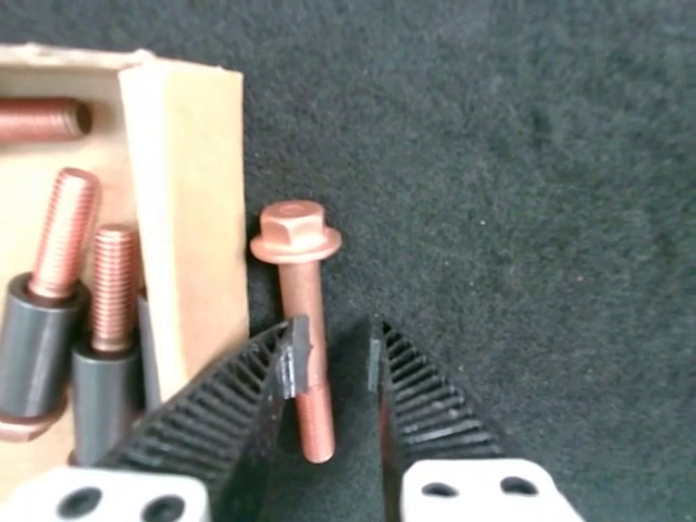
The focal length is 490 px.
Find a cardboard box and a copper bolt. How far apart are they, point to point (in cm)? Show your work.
Cardboard box: pixel (163, 146), depth ≈ 9.7 cm
Copper bolt: pixel (27, 119), depth ≈ 12.1 cm
Offset across the image ≈ 4.4 cm
Depth offset = 12.1 − 9.7 = 2.4 cm
Distance = √(offset across the image² + depth offset²) = √(4.4² + 2.4²) = 5.0 cm
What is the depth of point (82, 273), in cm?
14.1
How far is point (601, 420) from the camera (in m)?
0.17
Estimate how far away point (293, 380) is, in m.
0.12
